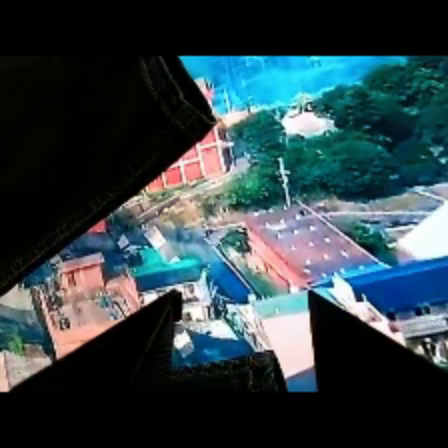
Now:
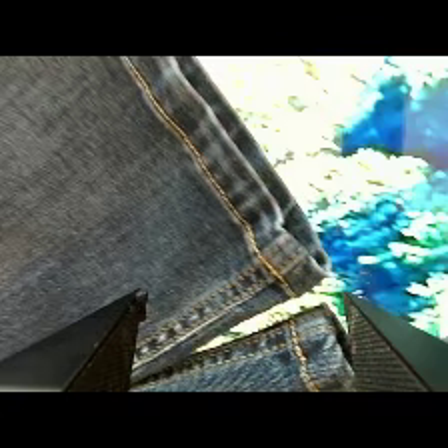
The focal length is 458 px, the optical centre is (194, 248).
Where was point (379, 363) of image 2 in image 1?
on the gripper
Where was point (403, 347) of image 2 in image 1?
on the gripper
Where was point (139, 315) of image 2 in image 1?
on the gripper
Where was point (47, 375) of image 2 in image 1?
on the gripper
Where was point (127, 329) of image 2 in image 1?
on the gripper
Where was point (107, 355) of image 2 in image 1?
on the gripper
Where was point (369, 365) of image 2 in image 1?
on the gripper
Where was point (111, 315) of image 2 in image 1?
on the gripper
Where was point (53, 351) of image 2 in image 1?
on the gripper
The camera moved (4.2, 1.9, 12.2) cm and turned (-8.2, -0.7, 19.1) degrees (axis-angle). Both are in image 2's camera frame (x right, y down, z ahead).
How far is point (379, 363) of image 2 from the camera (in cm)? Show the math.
Match in image 1: it moves with the camera, so can't triangulate
Estimated depth ≈ 13.2 cm
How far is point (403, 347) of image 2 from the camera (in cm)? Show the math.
Match in image 1: it moves with the camera, so can't triangulate
Estimated depth ≈ 11.8 cm
